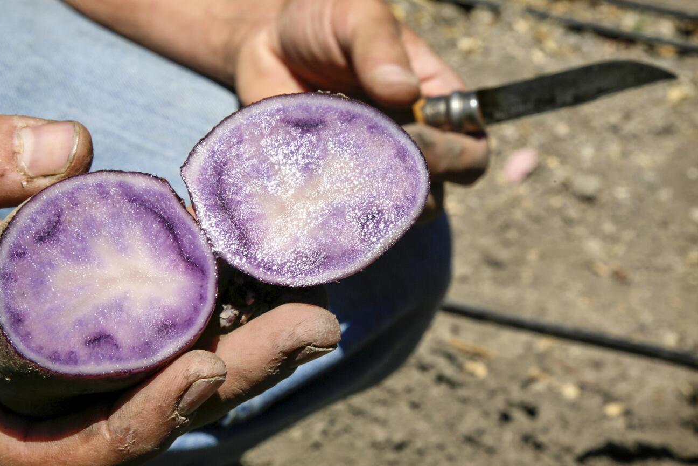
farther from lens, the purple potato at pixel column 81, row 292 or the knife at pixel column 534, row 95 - the knife
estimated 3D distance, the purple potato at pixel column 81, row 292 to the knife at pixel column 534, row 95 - 0.192 meters
